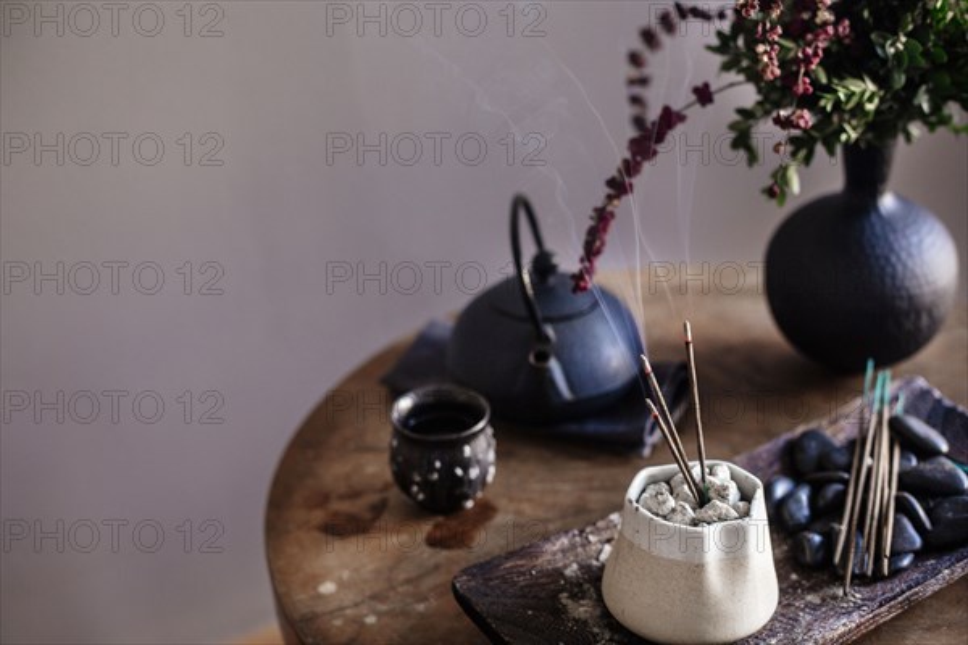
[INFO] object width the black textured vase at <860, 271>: 0.2 meters
